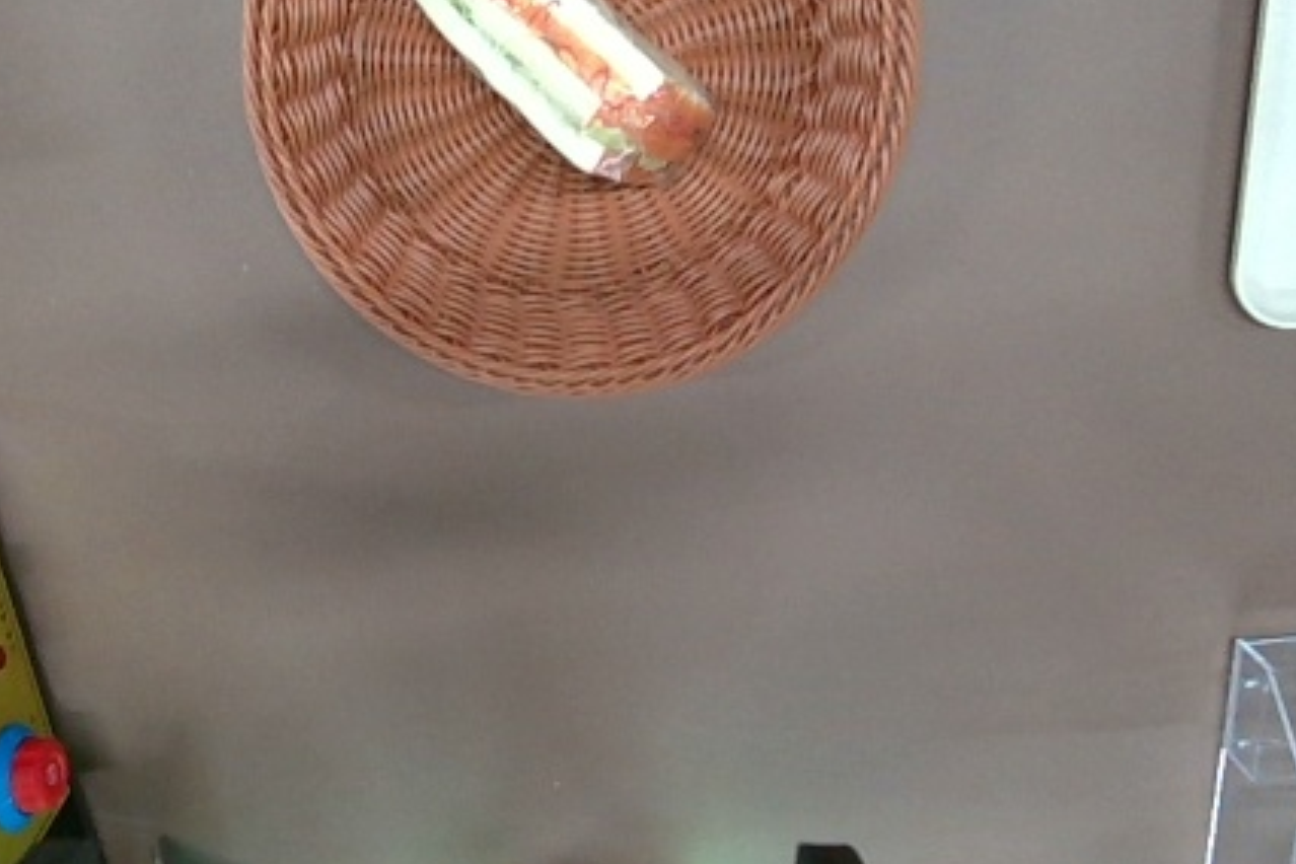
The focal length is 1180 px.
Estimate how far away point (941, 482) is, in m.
0.645
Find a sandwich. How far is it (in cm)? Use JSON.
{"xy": [561, 44], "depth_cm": 46.1}
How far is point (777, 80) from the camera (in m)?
0.555
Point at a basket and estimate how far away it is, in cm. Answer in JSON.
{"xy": [357, 196], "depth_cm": 56.8}
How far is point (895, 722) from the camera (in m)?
0.706
